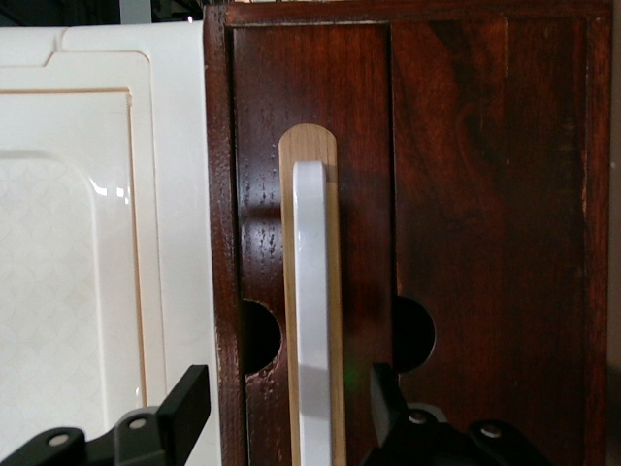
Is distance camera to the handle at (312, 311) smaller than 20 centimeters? yes
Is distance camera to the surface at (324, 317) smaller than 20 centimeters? yes
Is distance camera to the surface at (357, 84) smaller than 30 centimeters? yes
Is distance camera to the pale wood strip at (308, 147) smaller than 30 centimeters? yes
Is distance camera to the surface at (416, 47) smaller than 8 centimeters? no
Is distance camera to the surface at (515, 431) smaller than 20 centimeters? yes
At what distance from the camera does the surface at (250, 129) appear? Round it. 19 centimeters
